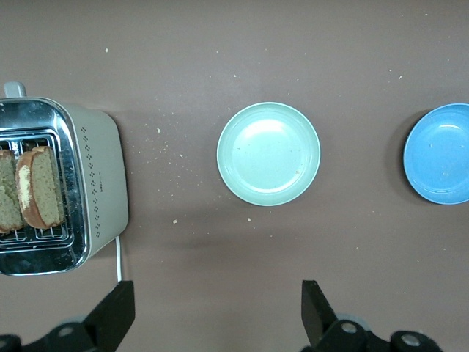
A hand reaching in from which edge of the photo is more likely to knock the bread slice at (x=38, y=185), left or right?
Left.

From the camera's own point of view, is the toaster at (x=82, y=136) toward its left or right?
Left.

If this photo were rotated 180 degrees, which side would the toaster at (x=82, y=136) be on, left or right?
Right.

